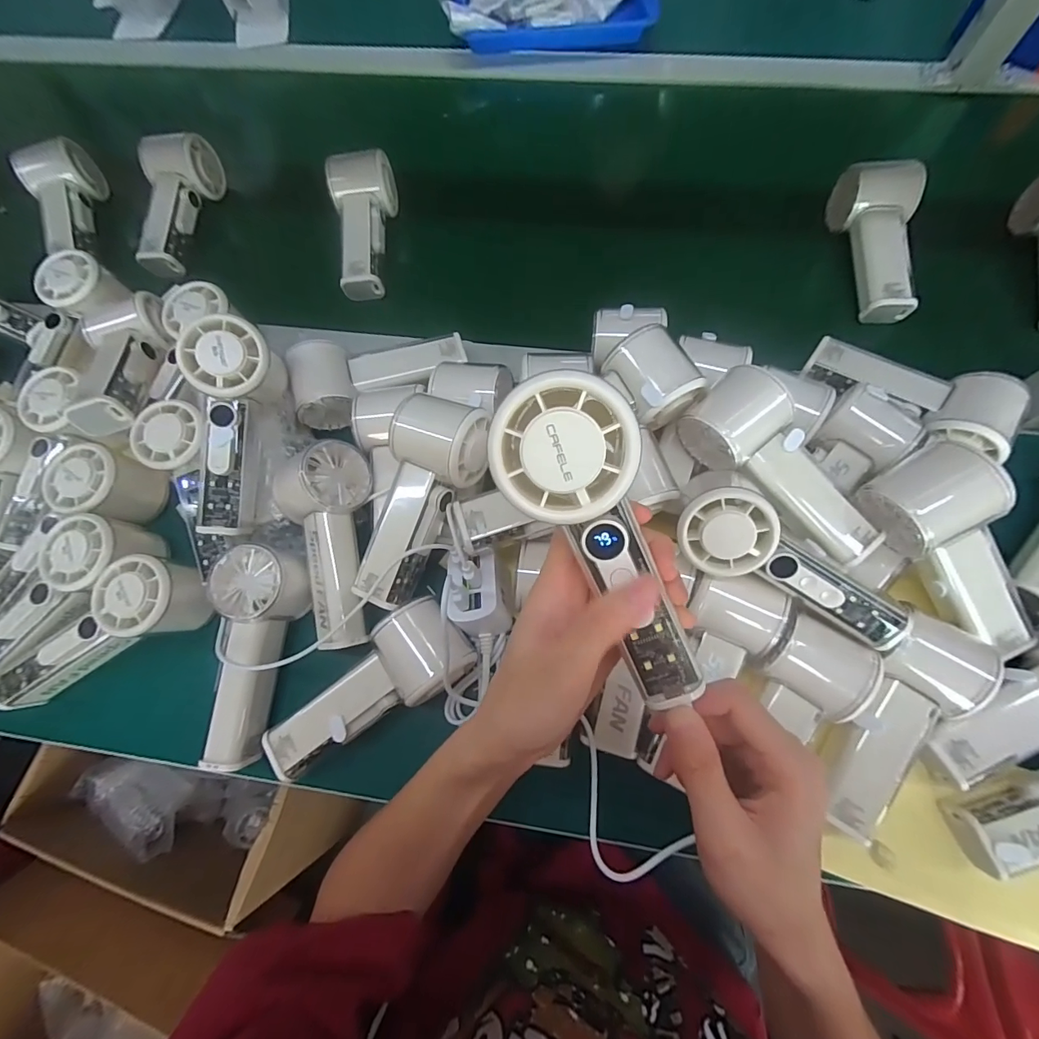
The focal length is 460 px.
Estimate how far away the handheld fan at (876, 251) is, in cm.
42.2
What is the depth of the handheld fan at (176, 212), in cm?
48.3
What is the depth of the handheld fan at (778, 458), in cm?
32.3
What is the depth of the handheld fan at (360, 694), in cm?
31.4
